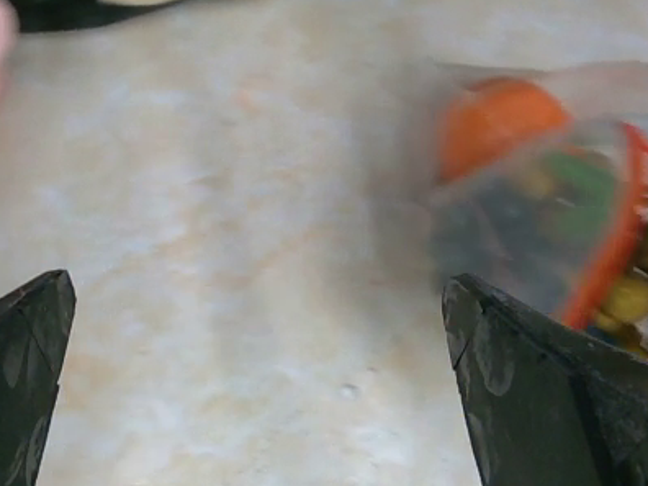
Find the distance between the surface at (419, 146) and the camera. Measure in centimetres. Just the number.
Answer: 42.3
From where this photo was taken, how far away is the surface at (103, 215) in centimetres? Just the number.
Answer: 35.0
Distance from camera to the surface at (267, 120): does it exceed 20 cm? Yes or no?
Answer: Yes
